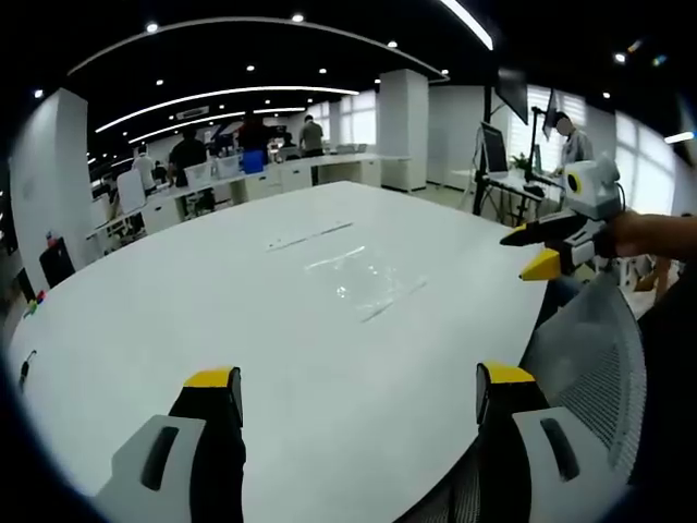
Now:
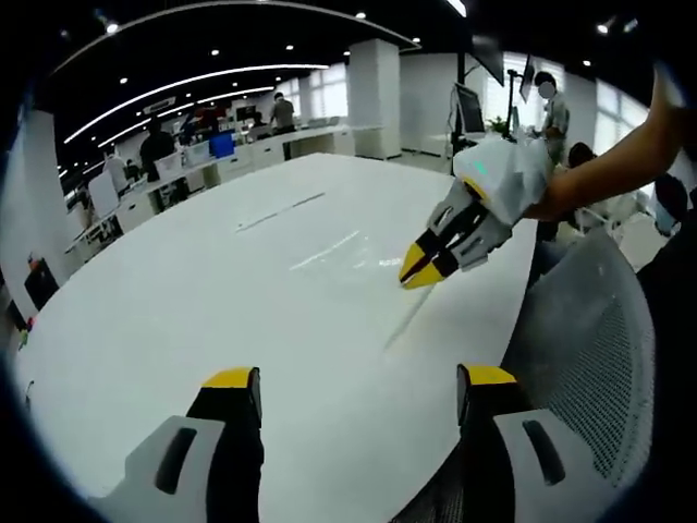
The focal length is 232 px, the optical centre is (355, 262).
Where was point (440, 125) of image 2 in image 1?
[465, 161]
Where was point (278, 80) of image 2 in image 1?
[309, 101]
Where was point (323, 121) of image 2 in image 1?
[352, 148]
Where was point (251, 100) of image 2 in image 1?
[282, 119]
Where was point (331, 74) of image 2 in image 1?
[361, 101]
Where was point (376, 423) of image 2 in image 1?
[389, 434]
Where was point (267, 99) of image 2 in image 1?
[297, 120]
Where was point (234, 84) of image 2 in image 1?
[267, 101]
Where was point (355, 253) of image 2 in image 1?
[380, 283]
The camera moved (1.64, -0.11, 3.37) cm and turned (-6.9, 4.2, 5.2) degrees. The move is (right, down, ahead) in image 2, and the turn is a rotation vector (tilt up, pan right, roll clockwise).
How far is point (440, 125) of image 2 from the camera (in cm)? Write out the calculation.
Match in image 1: (465, 161)
Lens distortion: too large to triangulate
Depth by eye ≈ 415.3 cm
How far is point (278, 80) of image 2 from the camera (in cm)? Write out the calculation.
Match in image 1: (309, 101)
Lens distortion: too large to triangulate
Depth by eye ≈ 510.8 cm
